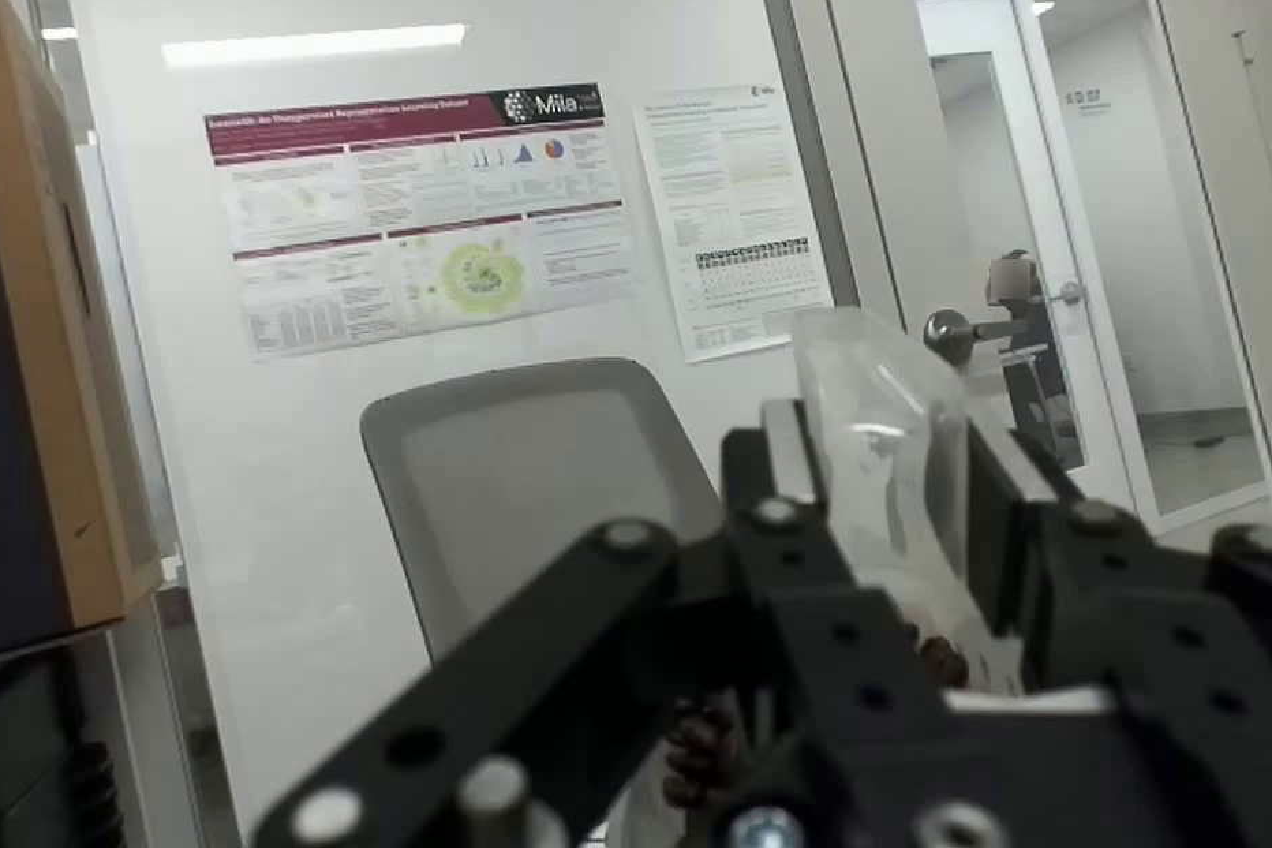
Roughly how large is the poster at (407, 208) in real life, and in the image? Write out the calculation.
Physical span ≈ 80.0 cm
Edge pixels: (229, 239), (614, 173)
Span in the image = √((614 - 229)² + (239 - 173)²) = 391 px
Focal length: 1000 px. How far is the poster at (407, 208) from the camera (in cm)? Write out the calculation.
Distance = focal length · physical span / span in the image = 1000 · 80.0 / 391 = 204.6 cm
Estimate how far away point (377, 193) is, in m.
2.058
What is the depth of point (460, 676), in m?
0.096
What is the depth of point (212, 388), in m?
1.938
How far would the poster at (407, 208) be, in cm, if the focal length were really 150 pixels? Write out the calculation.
Distance = focal length · physical span / span in the image = 150 · 80.0 / 391 = 30.7 cm
